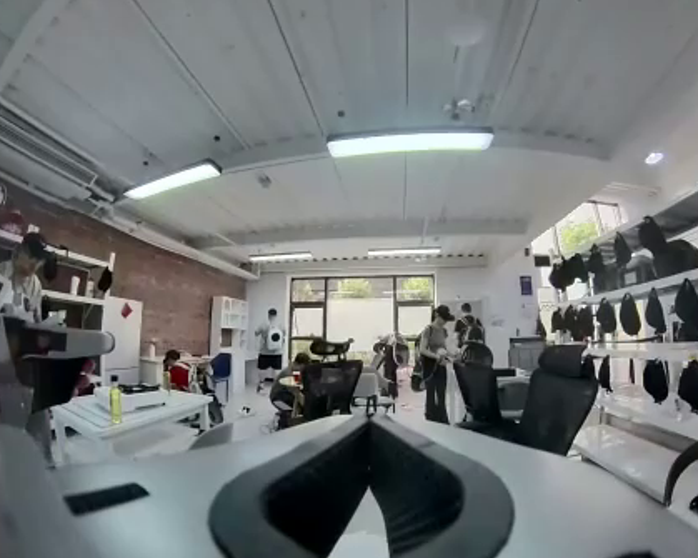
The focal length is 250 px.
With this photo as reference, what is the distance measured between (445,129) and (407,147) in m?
0.30

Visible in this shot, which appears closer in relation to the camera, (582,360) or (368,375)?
(582,360)

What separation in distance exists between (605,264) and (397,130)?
6.073 feet

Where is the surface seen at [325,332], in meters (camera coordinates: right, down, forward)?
(-0.450, 1.007, 4.706)

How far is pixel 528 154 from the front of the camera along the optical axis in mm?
1800

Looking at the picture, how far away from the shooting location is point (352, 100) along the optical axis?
168.3 cm

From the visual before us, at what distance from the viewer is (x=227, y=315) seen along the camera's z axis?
192.29 inches

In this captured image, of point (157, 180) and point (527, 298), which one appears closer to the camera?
point (157, 180)

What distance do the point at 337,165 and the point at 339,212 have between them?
1.03 m

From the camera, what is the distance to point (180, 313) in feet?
13.68

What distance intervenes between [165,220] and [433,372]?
4.50 m

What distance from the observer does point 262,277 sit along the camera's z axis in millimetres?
5158

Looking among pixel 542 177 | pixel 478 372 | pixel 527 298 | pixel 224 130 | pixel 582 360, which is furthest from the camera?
pixel 527 298

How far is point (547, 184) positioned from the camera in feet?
7.59

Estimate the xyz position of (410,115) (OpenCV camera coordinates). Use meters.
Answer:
(0.466, -1.304, 1.780)

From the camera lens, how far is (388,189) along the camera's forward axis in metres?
2.86

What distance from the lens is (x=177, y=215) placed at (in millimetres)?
3443

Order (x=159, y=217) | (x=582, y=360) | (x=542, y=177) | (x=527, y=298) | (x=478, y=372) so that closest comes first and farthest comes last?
(x=582, y=360) < (x=478, y=372) < (x=542, y=177) < (x=159, y=217) < (x=527, y=298)

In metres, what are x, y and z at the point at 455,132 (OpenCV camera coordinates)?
(0.695, -0.995, 1.478)

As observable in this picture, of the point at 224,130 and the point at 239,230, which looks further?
the point at 239,230

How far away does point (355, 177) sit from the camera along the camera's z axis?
2.67 metres

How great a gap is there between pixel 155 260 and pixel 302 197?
285.7cm

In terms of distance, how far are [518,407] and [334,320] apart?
3.49 meters
